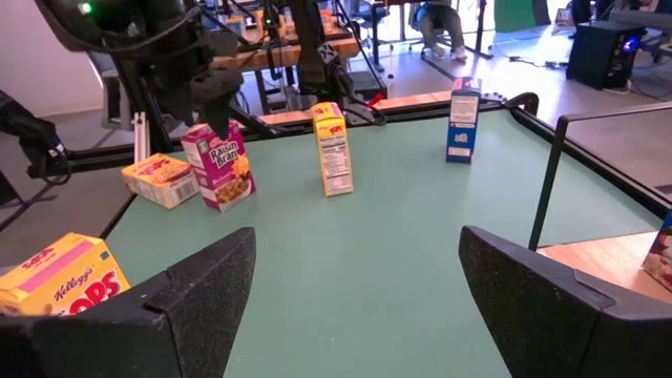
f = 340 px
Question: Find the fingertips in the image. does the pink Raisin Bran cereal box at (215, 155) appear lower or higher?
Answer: higher

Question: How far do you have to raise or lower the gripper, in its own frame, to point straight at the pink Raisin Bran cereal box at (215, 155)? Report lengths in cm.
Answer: down by 6.9 cm

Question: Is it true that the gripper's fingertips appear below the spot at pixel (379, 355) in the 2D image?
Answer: nope

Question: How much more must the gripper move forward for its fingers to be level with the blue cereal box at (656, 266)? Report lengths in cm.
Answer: approx. 15.0 cm

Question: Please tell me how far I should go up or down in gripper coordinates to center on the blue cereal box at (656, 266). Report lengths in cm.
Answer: down by 10.6 cm

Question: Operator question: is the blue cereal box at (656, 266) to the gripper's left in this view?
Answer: nope

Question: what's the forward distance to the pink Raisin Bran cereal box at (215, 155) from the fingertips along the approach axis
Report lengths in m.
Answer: approx. 0.370 m

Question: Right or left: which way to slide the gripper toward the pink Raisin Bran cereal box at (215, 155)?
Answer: left

